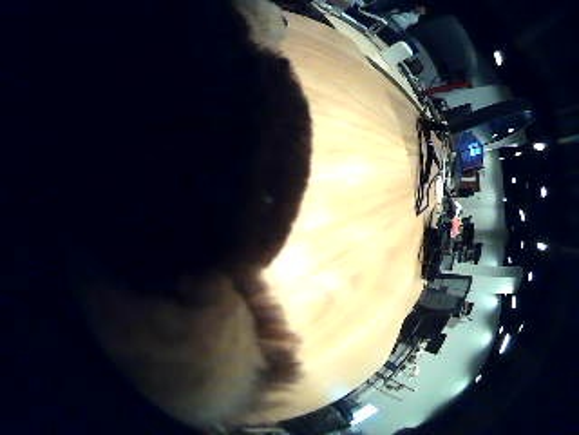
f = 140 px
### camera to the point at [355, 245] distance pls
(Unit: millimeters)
Depth: 93 millimeters.

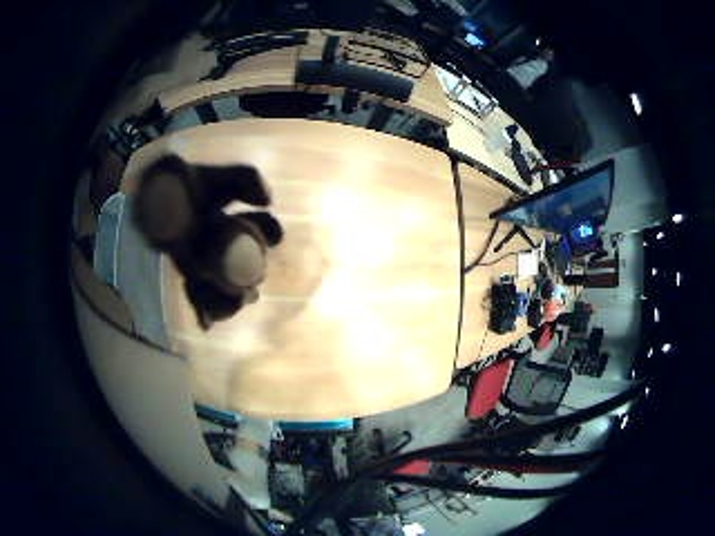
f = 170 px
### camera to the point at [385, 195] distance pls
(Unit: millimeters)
Depth: 389 millimeters.

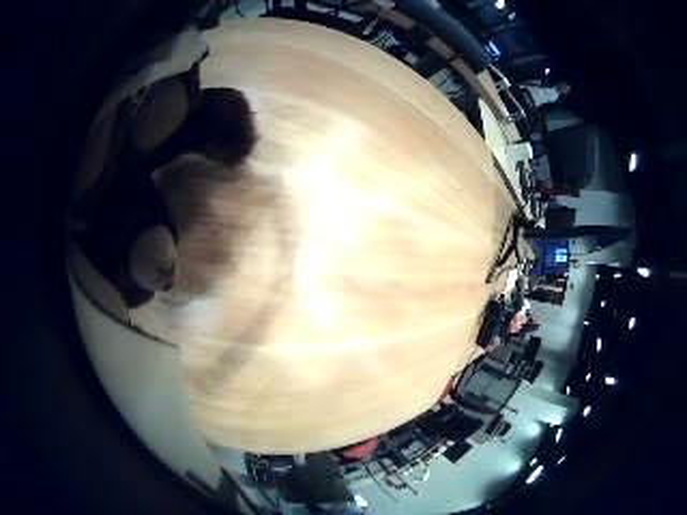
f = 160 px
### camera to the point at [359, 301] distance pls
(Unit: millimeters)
Depth: 165 millimeters.

